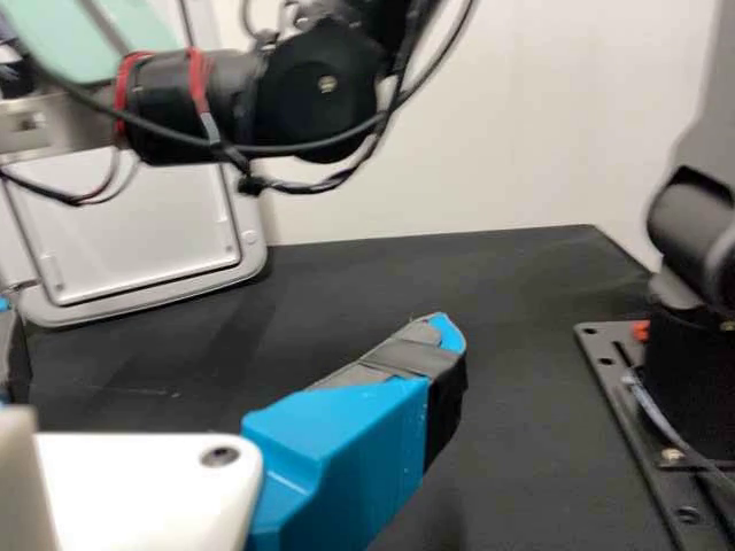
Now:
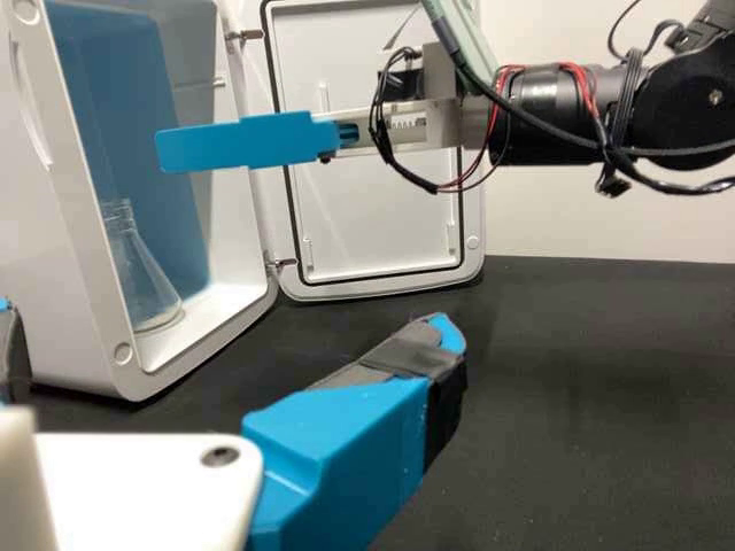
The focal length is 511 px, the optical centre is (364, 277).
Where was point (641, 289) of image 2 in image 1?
[412, 265]
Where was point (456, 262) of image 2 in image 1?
[235, 259]
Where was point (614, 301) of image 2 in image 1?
[386, 281]
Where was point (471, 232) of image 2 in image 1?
[246, 226]
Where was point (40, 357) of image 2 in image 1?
out of view
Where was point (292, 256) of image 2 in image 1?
[32, 276]
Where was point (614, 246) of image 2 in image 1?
[395, 224]
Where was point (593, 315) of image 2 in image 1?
[363, 298]
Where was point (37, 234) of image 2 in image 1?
out of view
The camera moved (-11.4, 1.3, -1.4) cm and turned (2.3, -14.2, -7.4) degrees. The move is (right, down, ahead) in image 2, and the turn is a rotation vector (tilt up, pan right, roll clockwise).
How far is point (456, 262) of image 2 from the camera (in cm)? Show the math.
In image 1: (235, 259)
Lens distortion: small
Without the rotation = (235, 259) rotated by (-2.3, 14.2, 7.4) degrees = (366, 272)
Shift in x = 366 - 456 = -90 px
Pixels from centre = 366 - 364 = 2 px
Depth = (focal length * move right - pixels from centre * move ahead) / shift = (511 * (-11.4) - 2 * (-1.4)) / (-90) = (-5825.4 - (-2.8)) / (-90) = -5822.6 / (-90) = 64.7 cm
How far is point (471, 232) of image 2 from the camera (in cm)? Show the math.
In image 1: (246, 226)
Lens distortion: small
Without the rotation = (246, 226) rotated by (-2.3, 14.2, 7.4) degrees = (381, 241)
Shift in x = 381 - 471 = -90 px
Pixels from centre = 381 - 364 = 17 px
Depth = (focal length * move right - pixels from centre * move ahead) / shift = (511 * (-11.4) - 17 * (-1.4)) / (-90) = (-5825.4 - (-23.8)) / (-90) = -5801.6 / (-90) = 64.5 cm
